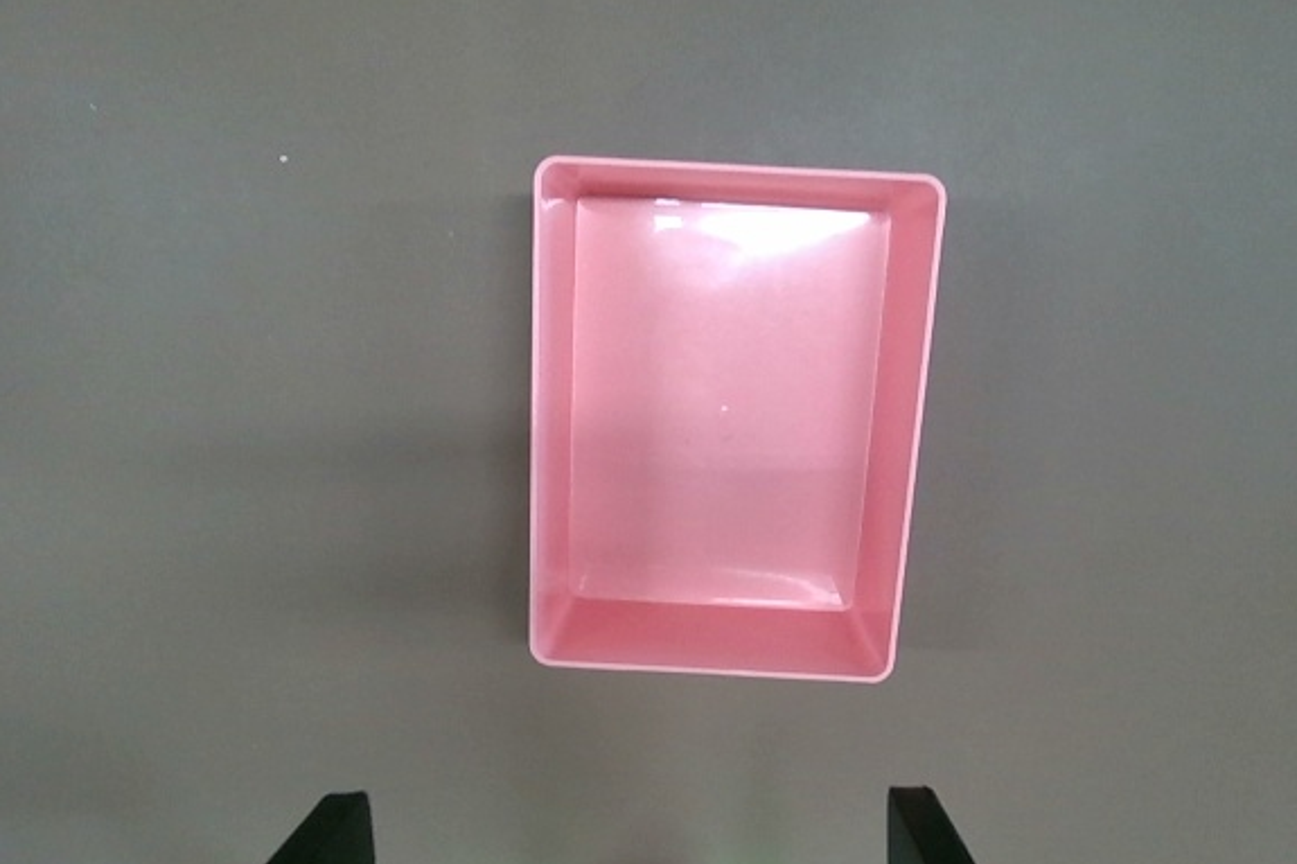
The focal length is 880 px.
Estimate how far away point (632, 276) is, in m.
0.617
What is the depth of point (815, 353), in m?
0.627
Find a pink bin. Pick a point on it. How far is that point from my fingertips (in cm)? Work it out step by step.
Where the fingertips would meet: at (631, 804), depth ≈ 16.4 cm
Pink bin: at (556, 416), depth ≈ 59.6 cm
Ahead = object depth - fingertip depth = 59.6 - 16.4 = 43.2 cm
Right of the fingertips ≈ -8.0 cm
Down from the fingertips ≈ -10.7 cm
Straight-line distance = √(ahead² + right² + down²) = √(43.2² + (-8.0)² + (-10.7)²) = 45.2 cm
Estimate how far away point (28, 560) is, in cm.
68.4
